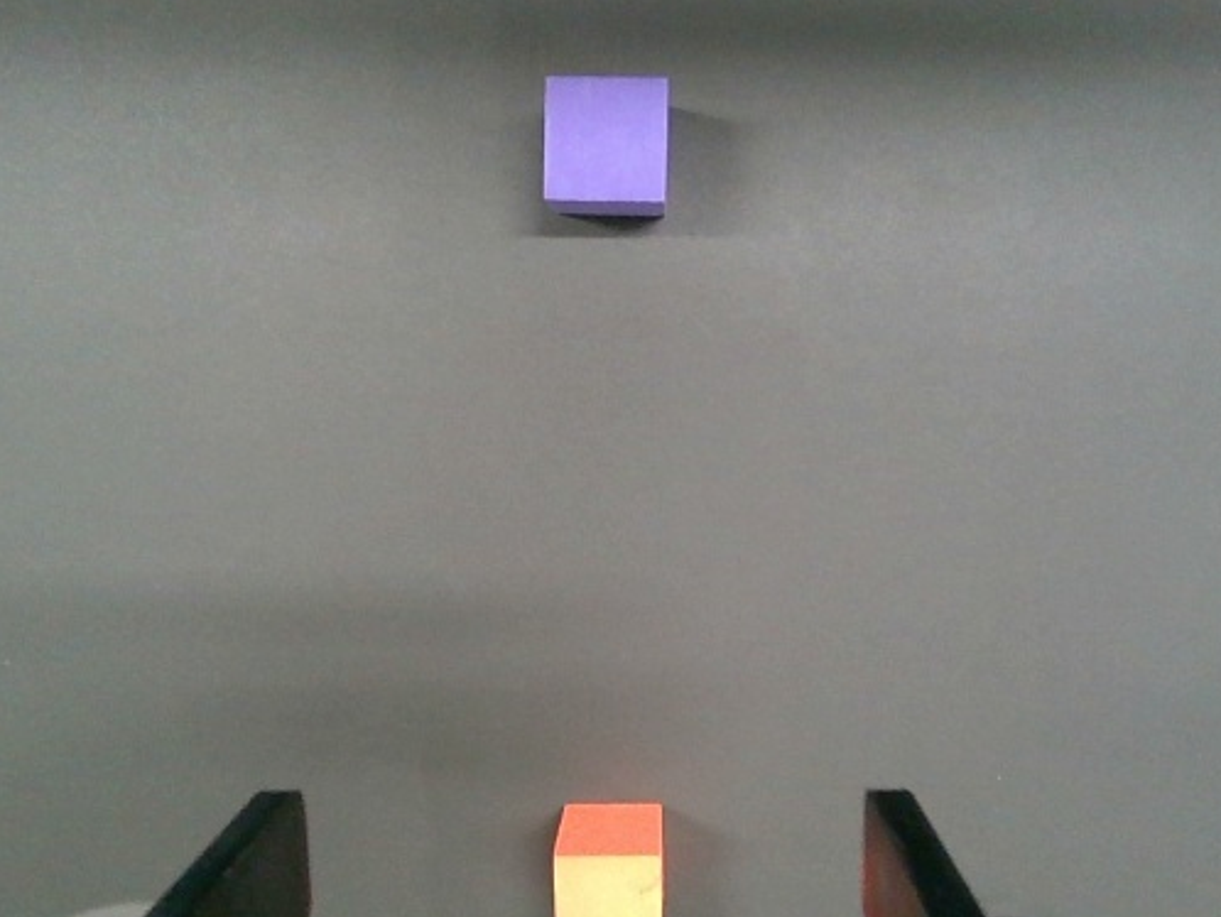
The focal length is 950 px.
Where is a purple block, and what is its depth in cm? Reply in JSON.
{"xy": [604, 118], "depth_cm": 47.0}
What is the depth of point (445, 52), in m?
0.52
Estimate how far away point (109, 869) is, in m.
0.61
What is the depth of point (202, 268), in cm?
54.2
